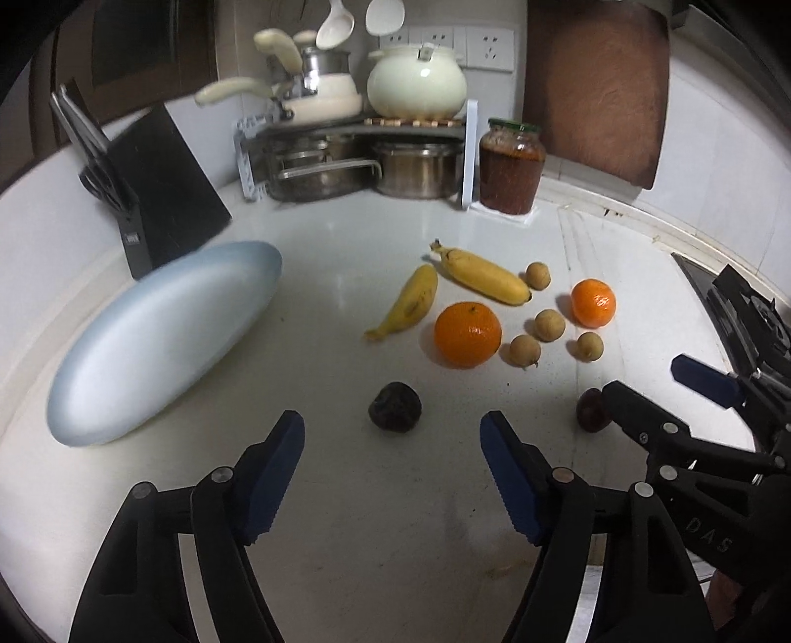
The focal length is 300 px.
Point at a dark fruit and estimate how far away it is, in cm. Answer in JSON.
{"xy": [396, 409], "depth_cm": 16.5}
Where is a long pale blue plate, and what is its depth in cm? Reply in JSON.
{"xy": [171, 327], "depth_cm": 24.6}
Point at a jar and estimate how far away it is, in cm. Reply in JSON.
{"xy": [512, 150], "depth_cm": 34.1}
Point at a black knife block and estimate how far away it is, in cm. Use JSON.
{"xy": [177, 210], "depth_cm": 30.8}
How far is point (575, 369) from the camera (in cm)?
20.5
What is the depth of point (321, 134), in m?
0.384
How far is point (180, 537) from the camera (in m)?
0.117
